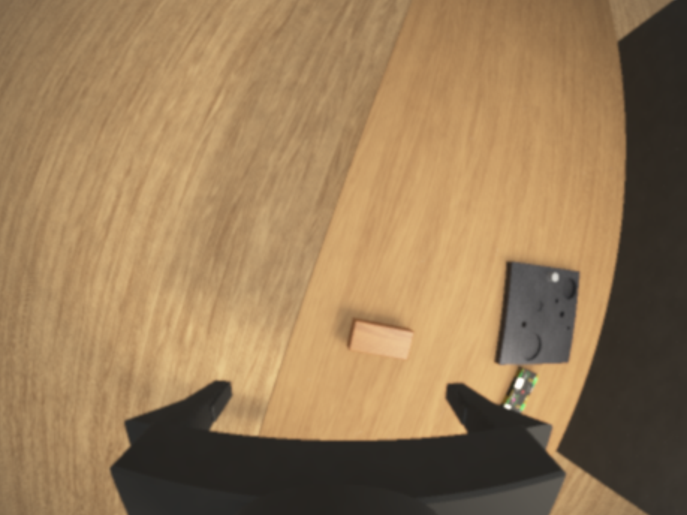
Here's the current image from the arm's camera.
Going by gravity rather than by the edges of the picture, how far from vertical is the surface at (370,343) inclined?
90°
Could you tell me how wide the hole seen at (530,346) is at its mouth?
4.9 centimeters
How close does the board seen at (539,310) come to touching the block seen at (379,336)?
16.6 centimeters
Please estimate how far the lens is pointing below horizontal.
84°
